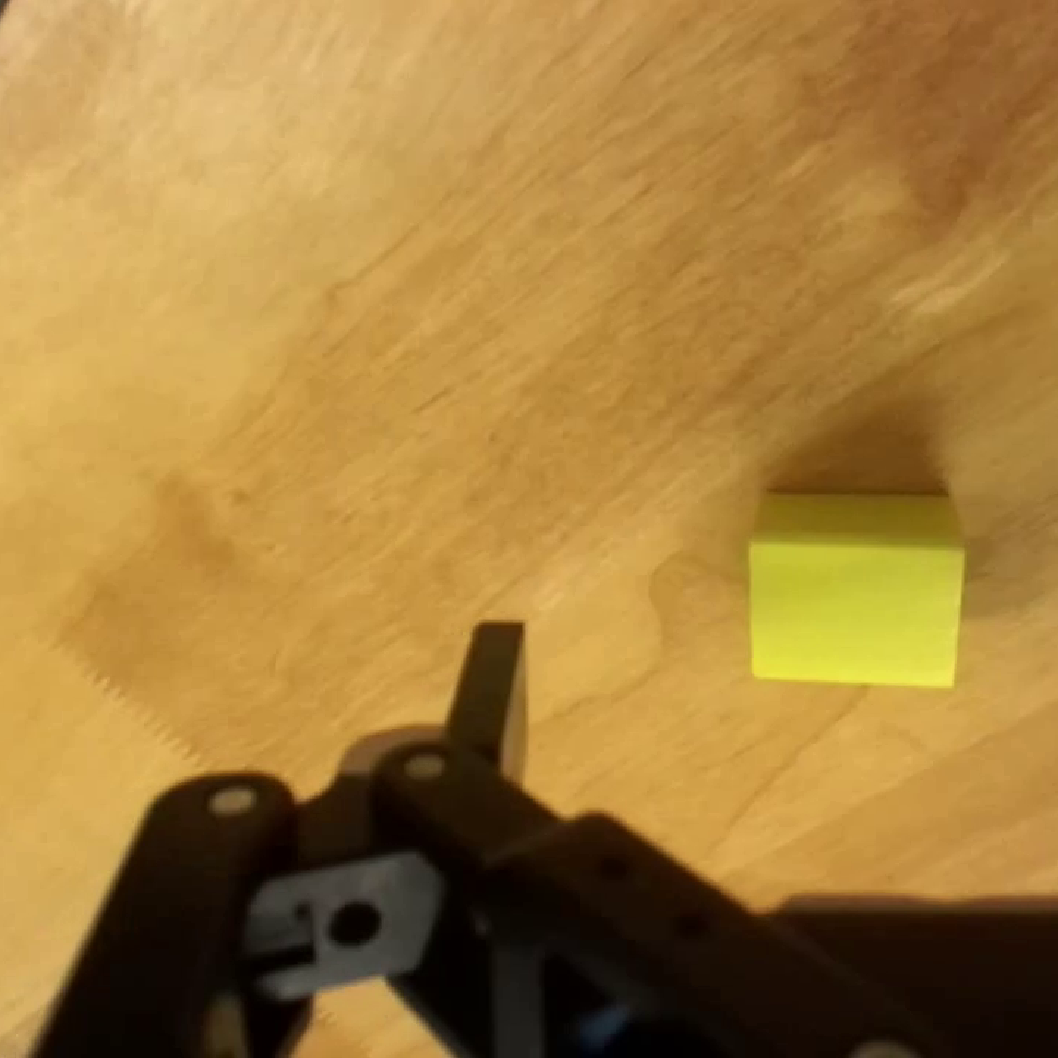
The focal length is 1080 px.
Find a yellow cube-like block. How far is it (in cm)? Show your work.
Location: (855, 556)
Edge pixels: (751, 585), (961, 592)
Size in pixels = √((961 − 751)² + (592 − 585)²) = 210 px
True size ≈ 3.4 cm
Distance = focal length × true size / size in pixels = 1080 × 3.4 / 210 = 17.5 cm
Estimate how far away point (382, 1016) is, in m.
0.308
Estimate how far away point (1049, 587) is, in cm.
20.0
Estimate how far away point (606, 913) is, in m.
0.085
